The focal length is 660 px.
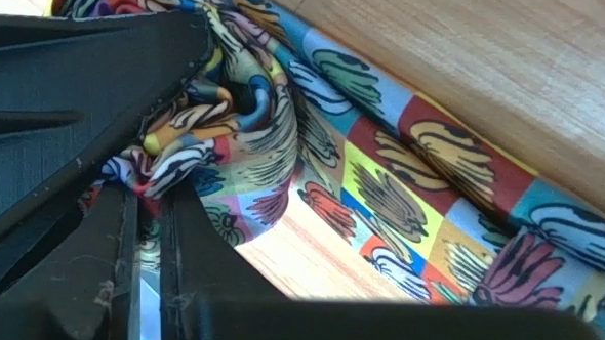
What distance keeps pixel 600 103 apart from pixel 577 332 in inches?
2.72

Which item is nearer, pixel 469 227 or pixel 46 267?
pixel 46 267

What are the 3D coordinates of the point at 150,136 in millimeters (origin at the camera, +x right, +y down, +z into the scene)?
(-30, -7, 129)

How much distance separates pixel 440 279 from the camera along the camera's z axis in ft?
0.468

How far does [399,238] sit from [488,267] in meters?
0.022

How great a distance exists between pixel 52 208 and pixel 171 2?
0.173ft

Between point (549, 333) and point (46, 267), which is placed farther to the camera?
point (46, 267)

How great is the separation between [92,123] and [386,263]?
0.073 m

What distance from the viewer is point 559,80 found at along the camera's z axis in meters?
0.101

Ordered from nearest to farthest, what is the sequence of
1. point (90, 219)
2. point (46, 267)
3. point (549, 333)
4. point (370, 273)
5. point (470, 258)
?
point (549, 333) → point (46, 267) → point (90, 219) → point (470, 258) → point (370, 273)

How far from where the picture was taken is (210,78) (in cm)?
14.0

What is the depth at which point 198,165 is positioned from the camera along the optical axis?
13.0 cm

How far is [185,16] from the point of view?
0.139 meters

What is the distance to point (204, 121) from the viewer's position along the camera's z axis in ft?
0.435

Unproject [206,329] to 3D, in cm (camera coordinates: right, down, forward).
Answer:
(-0.5, 0.9, 3.6)

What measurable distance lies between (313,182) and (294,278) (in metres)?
0.096

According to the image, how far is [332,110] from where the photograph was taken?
0.136 meters

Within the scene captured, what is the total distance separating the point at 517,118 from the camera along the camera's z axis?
11.3cm

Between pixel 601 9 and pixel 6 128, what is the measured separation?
10.2 cm

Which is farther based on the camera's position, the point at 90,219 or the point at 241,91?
the point at 241,91

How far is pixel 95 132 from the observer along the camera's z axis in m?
0.126

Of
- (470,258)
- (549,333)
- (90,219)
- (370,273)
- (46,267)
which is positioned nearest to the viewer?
(549,333)

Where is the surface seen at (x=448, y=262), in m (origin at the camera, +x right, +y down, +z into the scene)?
(0.027, 0.017, 0.137)
